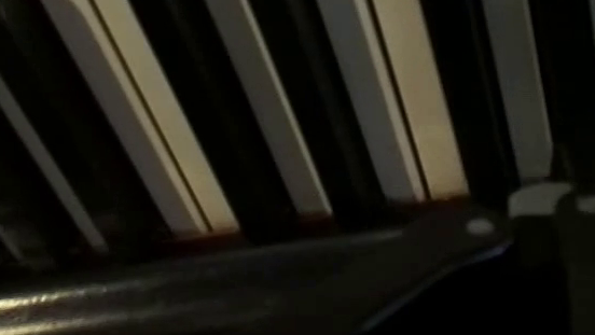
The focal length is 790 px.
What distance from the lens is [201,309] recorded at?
24.9cm

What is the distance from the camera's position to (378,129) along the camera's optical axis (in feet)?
0.738

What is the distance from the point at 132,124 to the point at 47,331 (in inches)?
2.80

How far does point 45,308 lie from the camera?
264mm

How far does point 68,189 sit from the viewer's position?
257mm

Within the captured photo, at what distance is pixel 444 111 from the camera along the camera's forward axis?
0.715 ft

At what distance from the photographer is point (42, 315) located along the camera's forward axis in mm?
263

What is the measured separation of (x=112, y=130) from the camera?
239 millimetres

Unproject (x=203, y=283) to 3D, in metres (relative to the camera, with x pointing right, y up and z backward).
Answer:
(-0.027, -0.034, -0.250)

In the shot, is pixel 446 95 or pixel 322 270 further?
pixel 322 270

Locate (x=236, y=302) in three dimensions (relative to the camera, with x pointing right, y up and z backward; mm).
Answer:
(-17, -39, -246)

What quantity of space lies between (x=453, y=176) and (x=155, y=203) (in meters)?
0.092

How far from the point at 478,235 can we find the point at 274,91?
4.54 inches

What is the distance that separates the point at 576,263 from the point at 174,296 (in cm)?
16.8

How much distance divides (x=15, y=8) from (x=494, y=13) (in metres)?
0.120

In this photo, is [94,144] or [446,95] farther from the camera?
[94,144]

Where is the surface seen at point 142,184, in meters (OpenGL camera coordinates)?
(-0.045, -0.004, -0.252)

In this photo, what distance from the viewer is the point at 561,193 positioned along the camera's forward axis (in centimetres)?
13.3

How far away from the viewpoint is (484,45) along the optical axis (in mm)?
199
